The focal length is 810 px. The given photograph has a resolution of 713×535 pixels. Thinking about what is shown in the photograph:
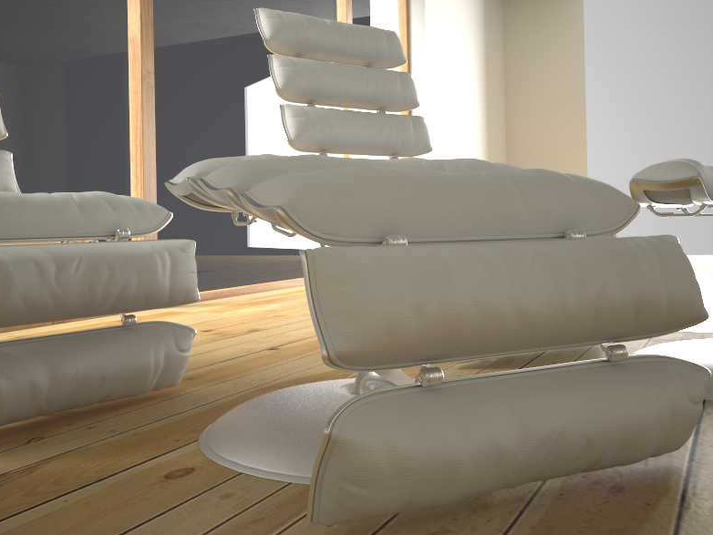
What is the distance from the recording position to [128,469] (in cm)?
110

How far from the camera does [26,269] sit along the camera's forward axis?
124cm

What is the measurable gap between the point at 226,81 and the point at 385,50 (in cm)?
136

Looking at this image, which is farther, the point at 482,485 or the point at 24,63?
the point at 24,63

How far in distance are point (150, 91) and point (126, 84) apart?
4.9 inches

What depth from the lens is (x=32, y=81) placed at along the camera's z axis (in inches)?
106

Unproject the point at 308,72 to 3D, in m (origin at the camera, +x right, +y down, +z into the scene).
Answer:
(-0.14, -0.56, 2.31)

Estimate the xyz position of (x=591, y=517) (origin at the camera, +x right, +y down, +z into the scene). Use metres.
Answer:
(0.26, 0.27, 0.90)

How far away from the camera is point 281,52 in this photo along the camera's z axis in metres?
2.37

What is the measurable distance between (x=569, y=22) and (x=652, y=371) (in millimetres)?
6856

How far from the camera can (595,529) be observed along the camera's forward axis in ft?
2.85

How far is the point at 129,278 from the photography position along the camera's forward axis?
1392 mm

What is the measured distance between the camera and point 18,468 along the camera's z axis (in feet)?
3.64

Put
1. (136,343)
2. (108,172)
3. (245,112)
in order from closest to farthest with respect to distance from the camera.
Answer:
(136,343) < (108,172) < (245,112)

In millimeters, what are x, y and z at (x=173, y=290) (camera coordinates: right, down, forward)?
(-336, 42, 1485)

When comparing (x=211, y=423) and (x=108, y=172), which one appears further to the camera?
(x=108, y=172)

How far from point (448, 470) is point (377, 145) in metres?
1.68

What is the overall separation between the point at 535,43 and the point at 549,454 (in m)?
7.04

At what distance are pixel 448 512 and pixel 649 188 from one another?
82cm

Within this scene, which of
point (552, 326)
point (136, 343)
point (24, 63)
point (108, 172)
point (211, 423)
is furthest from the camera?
point (108, 172)

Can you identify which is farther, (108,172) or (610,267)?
(108,172)

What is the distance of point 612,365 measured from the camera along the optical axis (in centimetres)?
103

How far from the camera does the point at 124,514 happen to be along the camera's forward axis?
0.93 metres
